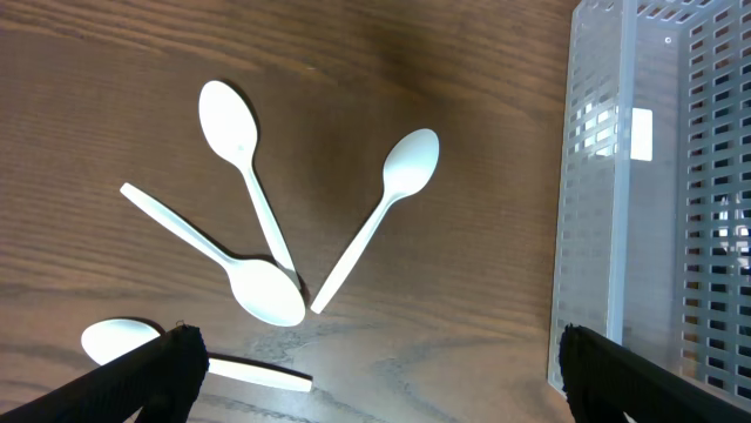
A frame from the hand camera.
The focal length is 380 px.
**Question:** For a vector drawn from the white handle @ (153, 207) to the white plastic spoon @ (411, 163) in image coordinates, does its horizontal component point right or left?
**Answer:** Right.

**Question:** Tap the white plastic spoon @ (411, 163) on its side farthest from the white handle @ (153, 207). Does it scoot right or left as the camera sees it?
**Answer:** Left.

